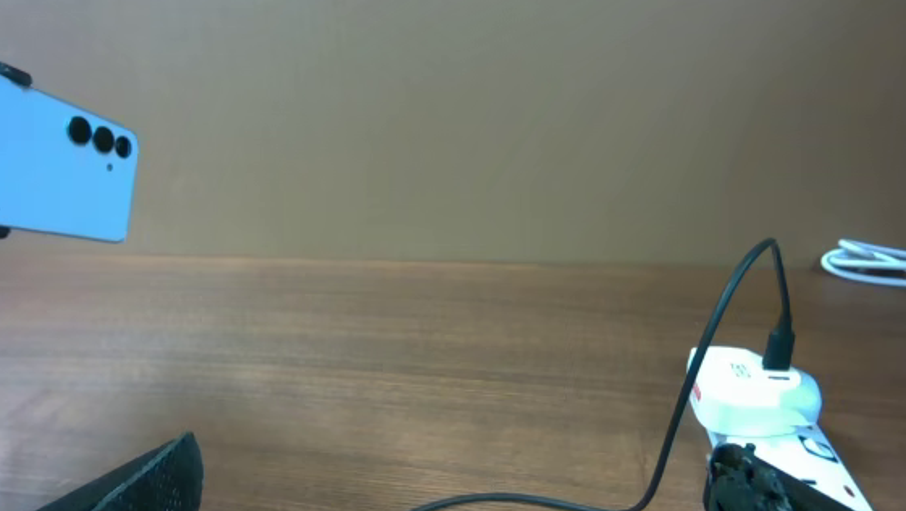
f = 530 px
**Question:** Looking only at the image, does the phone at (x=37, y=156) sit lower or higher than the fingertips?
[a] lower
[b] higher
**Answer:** b

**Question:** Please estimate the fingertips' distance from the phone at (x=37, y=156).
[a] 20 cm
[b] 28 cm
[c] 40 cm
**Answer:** b

